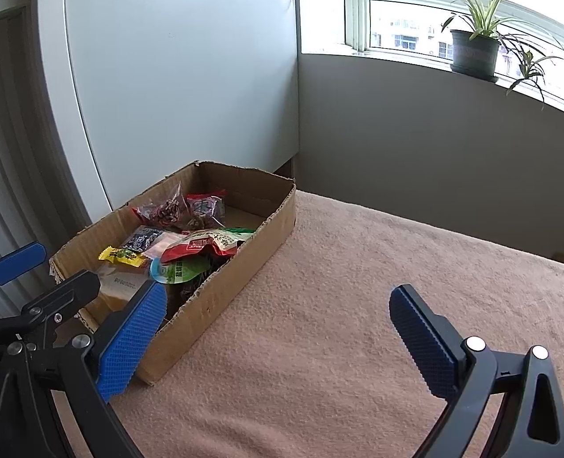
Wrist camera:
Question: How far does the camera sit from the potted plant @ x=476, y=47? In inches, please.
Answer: Its depth is about 16.6 inches.

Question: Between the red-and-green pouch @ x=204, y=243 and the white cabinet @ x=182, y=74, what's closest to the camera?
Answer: The red-and-green pouch, it seems.

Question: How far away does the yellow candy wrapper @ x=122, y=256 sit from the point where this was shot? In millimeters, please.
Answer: Roughly 220 millimeters.

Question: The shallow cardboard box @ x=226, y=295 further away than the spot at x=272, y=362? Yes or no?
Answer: Yes

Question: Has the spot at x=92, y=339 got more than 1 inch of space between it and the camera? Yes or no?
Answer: Yes

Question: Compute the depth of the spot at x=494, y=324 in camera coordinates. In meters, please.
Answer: Around 0.203 meters.

